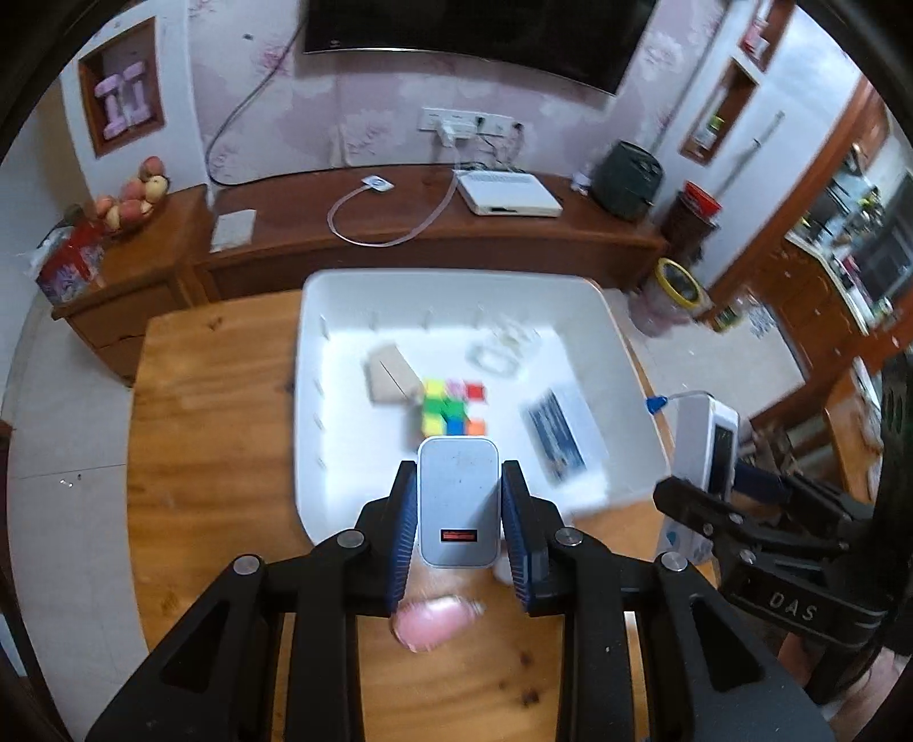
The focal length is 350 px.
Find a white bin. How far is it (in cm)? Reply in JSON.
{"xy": [343, 297], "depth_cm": 32.3}
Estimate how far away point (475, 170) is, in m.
1.105
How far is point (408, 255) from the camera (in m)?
0.993
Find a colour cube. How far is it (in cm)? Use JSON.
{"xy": [452, 407], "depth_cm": 29.3}
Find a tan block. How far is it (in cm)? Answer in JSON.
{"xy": [388, 371], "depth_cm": 33.1}
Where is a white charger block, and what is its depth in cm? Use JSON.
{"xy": [456, 503], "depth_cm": 11.0}
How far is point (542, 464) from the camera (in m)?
0.344
